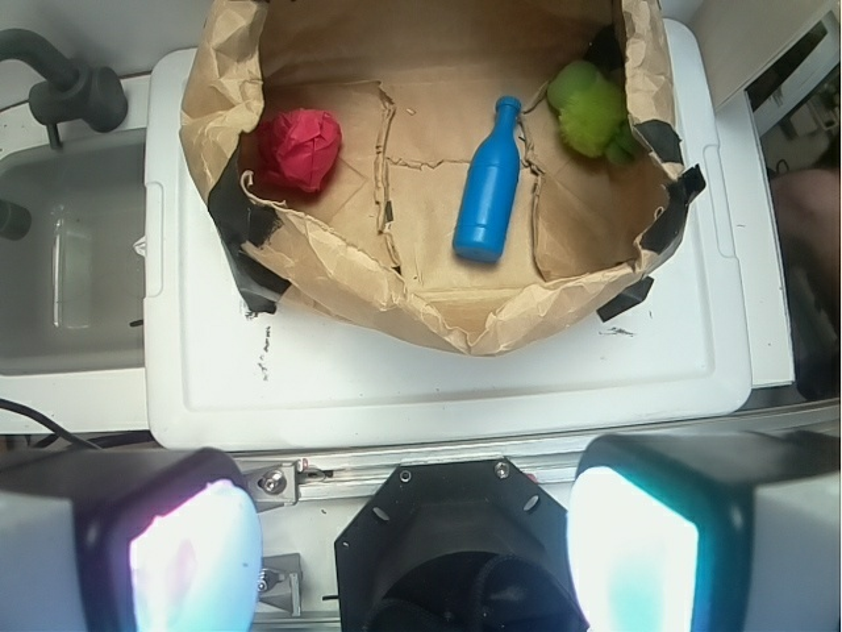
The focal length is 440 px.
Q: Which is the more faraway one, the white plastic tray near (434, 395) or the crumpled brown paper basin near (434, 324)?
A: the white plastic tray
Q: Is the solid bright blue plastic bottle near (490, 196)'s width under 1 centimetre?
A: no
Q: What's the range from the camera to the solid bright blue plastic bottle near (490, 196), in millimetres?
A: 271 millimetres
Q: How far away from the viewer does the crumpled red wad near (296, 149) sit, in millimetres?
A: 258 millimetres
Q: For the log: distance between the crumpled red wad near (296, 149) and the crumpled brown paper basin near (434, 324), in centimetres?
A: 15.5 centimetres
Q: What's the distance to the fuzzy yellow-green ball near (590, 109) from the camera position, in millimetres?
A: 262 millimetres
